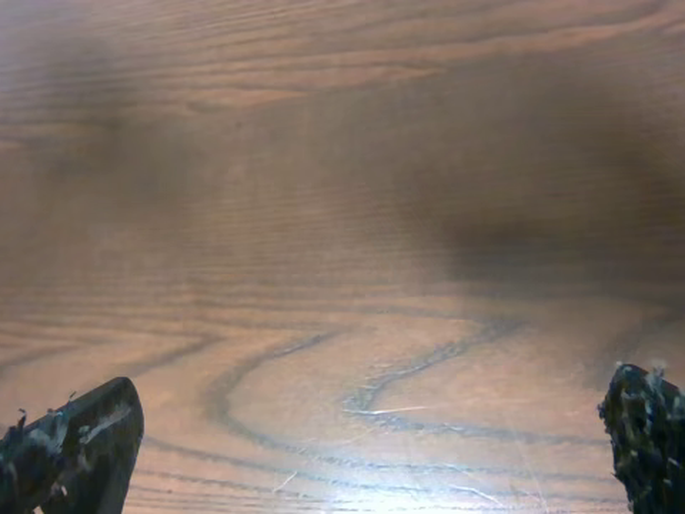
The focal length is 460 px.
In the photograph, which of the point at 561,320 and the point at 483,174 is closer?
the point at 561,320

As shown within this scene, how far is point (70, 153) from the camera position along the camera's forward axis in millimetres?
402

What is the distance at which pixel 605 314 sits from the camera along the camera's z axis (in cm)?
25.3

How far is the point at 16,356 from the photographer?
36.0cm

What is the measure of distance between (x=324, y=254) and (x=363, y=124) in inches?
3.88

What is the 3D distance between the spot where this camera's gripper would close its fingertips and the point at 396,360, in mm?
189

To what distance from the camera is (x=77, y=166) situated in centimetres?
39.6

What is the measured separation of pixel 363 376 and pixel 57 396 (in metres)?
0.227

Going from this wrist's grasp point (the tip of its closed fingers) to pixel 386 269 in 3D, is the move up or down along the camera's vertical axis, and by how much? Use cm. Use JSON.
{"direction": "up", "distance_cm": 2.7}

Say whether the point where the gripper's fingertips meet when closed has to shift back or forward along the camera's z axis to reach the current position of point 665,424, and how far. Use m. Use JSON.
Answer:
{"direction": "back", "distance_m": 0.020}

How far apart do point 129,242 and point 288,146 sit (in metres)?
0.143

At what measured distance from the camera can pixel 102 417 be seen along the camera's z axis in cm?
8.3

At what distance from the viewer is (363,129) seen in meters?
0.329

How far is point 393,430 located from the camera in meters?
0.269

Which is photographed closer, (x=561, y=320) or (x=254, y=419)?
(x=561, y=320)

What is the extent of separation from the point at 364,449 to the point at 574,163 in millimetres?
215

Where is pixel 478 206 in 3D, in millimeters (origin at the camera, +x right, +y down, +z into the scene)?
(87, -32, 291)

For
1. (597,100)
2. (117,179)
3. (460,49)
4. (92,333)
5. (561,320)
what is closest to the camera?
(561,320)

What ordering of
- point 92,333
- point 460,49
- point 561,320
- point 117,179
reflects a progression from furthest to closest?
1. point 117,179
2. point 92,333
3. point 460,49
4. point 561,320

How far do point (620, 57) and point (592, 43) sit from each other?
2.0 centimetres

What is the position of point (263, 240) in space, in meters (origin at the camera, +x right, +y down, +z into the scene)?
(-0.055, -0.012, 0.327)

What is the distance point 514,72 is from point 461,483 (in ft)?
0.859

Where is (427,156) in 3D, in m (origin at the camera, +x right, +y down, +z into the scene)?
(0.057, -0.068, 0.310)

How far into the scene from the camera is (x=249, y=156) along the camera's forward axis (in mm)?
350

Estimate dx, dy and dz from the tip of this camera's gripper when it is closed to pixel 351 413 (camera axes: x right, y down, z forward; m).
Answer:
(0.002, 0.059, 0.183)

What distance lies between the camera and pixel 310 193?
32.7 centimetres

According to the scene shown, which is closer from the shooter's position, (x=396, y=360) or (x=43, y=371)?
(x=396, y=360)
